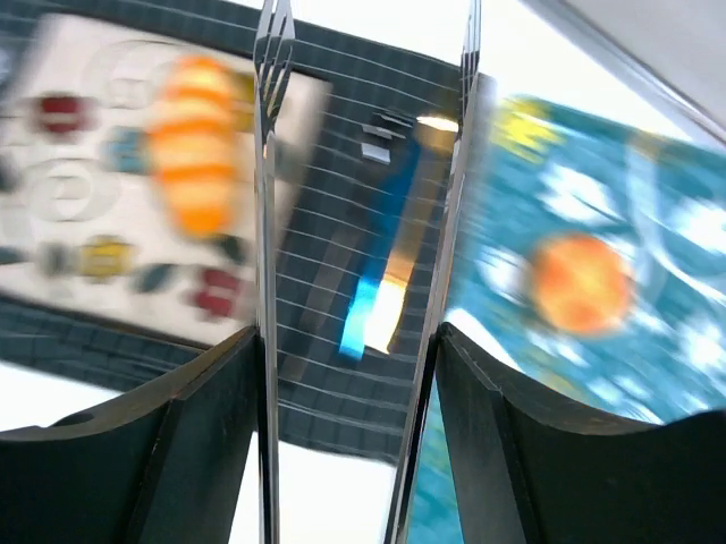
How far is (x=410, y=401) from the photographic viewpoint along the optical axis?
0.292 meters

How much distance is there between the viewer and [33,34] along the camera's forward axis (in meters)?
0.336

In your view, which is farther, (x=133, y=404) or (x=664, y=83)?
(x=664, y=83)

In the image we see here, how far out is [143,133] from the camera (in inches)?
12.49

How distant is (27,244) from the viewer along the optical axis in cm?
29.3

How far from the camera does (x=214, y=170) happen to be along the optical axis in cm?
28.2

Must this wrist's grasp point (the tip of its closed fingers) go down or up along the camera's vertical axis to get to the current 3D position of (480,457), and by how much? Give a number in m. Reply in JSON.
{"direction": "down", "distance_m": 0.018}

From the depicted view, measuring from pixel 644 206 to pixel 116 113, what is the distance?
0.395 meters

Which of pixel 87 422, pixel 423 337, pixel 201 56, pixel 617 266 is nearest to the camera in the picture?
pixel 87 422

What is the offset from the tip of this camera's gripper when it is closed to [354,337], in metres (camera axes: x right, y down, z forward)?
(-0.002, 0.022, 0.152)

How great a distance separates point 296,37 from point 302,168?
0.111 meters

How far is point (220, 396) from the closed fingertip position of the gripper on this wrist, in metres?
0.054

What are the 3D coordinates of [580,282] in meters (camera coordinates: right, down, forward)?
(0.135, 0.005, 0.280)

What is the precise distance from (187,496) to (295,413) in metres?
0.208

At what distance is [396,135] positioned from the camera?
332mm

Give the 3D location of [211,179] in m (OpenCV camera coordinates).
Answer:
(-0.096, -0.060, 0.280)

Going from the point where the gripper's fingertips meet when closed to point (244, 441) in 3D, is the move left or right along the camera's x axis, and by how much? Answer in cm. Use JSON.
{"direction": "left", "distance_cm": 2.8}

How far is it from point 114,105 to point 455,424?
12.99 inches

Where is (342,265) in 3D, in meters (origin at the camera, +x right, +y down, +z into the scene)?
(-0.016, -0.007, 0.311)

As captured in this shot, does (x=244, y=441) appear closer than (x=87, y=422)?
No

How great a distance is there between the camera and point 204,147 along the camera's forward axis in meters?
0.281

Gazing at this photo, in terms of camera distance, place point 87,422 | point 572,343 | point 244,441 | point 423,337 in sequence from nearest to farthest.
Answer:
point 87,422 → point 244,441 → point 423,337 → point 572,343

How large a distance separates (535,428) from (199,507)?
6.9cm

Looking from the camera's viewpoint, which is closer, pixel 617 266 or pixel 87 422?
pixel 87 422

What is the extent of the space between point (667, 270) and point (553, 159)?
0.381 feet

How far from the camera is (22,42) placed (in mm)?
335

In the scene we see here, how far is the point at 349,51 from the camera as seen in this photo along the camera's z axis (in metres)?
0.342
